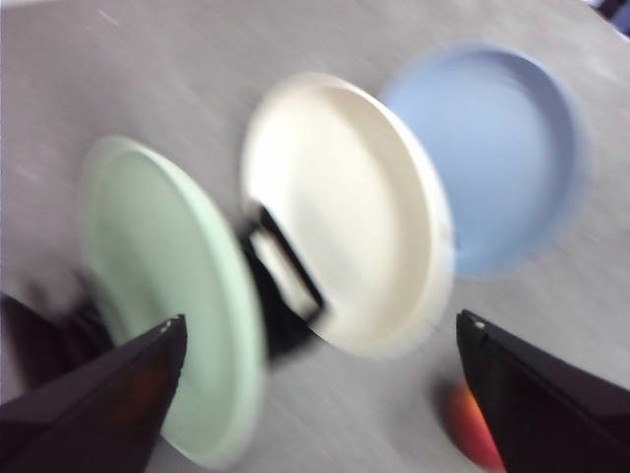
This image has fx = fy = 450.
Is a small rightward camera yaw a good way to centre the apple? Yes.
Swinging the camera to the right, is the green plate at <164, 258> lost from view earlier or later than the middle of the current shot? Earlier.
Suppose the picture were reflected as in a mirror. Where would the apple sit relative to the gripper, right or left? Left.
